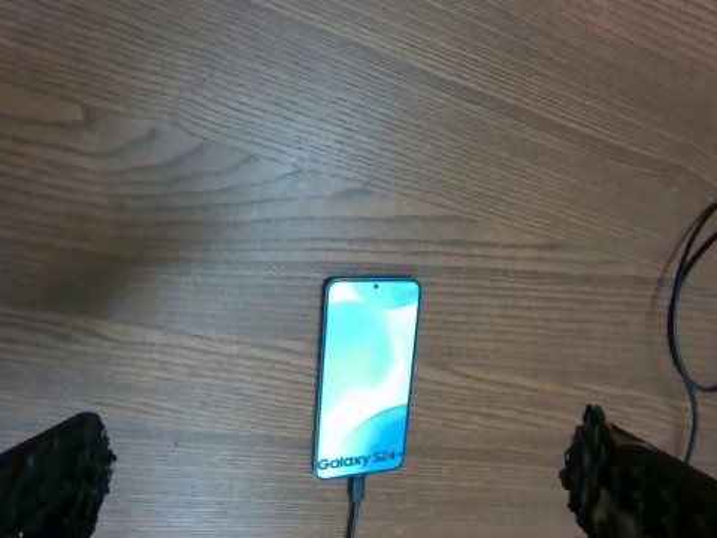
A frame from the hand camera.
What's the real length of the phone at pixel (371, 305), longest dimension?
15.7 centimeters
